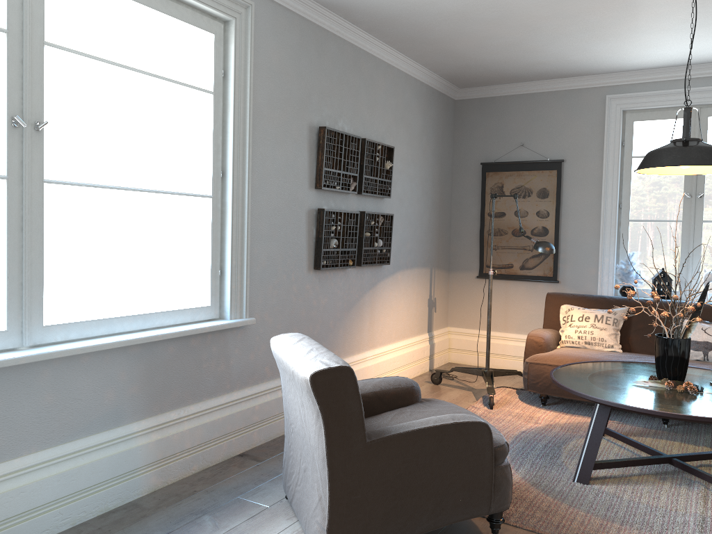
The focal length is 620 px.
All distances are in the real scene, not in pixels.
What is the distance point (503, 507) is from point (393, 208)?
301 centimetres

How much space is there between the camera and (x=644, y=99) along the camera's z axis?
5.31m

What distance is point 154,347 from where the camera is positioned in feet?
9.89

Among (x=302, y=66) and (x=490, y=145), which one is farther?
(x=490, y=145)

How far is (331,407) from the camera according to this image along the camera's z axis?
225 cm

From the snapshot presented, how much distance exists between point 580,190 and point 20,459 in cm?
485

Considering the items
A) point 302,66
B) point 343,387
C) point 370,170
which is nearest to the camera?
point 343,387

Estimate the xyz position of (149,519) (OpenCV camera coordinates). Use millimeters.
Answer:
(-909, 1125, 2708)

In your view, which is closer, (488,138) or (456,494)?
(456,494)

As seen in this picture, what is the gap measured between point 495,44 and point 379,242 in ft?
5.70

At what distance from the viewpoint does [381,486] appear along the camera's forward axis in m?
2.32

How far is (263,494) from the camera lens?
2997 millimetres

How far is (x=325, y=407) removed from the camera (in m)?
2.25

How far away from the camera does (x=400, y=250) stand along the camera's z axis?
17.4 ft

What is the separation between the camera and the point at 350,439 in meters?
2.27

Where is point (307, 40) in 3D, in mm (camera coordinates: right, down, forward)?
(-313, -1439, 3991)

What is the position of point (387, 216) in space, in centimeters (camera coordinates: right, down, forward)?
(25, -37, 490)

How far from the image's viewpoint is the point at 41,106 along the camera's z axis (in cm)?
250

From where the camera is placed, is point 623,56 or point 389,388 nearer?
point 389,388

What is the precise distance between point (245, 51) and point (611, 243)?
368 cm

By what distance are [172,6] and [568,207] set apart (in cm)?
396

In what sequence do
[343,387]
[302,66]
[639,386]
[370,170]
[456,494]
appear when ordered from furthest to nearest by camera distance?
[370,170]
[302,66]
[639,386]
[456,494]
[343,387]

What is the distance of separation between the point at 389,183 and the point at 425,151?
0.86m
